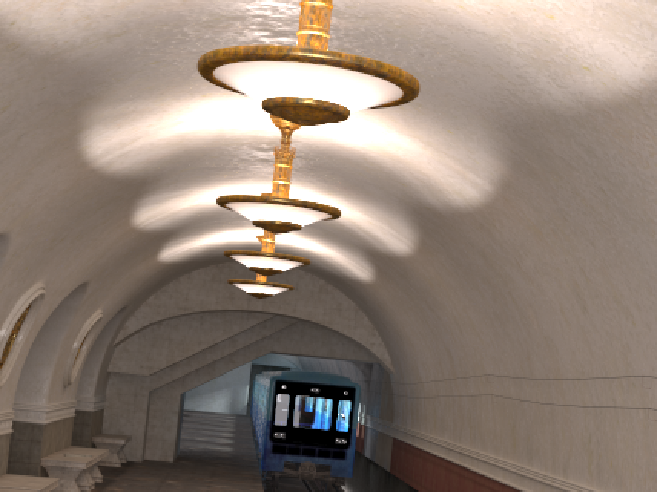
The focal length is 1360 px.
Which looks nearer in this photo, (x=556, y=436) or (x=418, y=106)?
(x=418, y=106)

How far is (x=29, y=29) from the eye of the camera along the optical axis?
7.15m

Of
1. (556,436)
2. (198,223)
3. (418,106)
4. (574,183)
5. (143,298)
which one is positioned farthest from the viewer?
(143,298)

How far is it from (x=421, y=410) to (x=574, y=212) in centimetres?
1317

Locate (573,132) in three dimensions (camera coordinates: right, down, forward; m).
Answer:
(1.46, -0.67, 8.07)

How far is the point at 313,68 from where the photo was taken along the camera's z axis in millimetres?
5799

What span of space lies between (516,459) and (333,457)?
1770 cm

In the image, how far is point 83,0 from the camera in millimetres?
7052

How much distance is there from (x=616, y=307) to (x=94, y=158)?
14.2 ft

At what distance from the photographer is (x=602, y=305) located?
1007 cm

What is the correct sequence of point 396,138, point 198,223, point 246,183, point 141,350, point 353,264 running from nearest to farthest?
point 396,138 → point 246,183 → point 198,223 → point 353,264 → point 141,350

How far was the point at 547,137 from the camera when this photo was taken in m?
8.52

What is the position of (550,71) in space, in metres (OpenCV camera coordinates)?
(1.21, -0.95, 7.42)

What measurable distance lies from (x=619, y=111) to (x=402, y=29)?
1.40m

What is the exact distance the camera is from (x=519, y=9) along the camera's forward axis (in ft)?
22.3

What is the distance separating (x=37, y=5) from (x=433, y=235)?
769 cm

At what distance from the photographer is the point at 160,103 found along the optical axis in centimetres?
1004

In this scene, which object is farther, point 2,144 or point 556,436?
point 556,436

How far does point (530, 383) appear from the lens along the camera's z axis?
44.4ft

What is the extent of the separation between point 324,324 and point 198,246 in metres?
4.92

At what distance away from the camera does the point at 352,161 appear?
12.6 m

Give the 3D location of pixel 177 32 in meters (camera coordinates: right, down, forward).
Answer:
(-0.90, -1.27, 8.17)

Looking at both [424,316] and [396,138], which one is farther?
[424,316]
